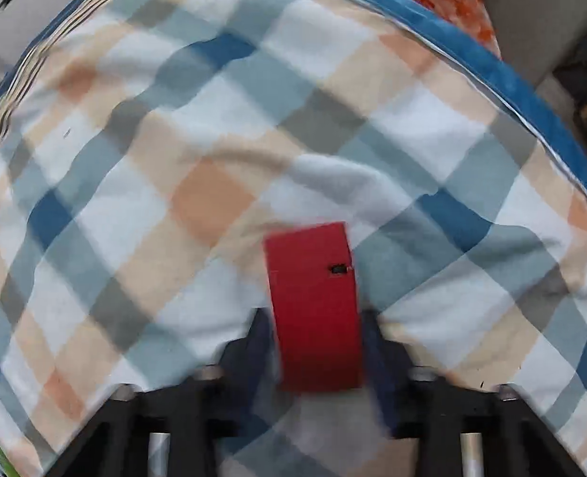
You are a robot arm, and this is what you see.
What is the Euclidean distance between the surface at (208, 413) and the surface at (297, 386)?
roughly 5.7 cm
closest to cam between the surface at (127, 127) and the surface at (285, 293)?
the surface at (285, 293)
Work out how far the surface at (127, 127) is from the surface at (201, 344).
roughly 13.2 cm
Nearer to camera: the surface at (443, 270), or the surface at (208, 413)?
the surface at (208, 413)
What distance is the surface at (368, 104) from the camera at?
roughly 13.8 cm
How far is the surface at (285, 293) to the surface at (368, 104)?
roughly 10.3 cm
